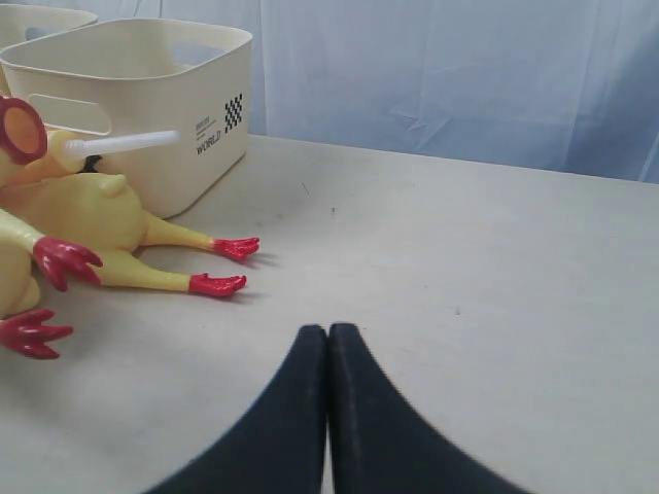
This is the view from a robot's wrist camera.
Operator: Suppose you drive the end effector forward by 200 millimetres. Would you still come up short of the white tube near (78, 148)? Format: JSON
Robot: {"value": true}
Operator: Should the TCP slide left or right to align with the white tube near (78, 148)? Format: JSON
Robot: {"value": "left"}
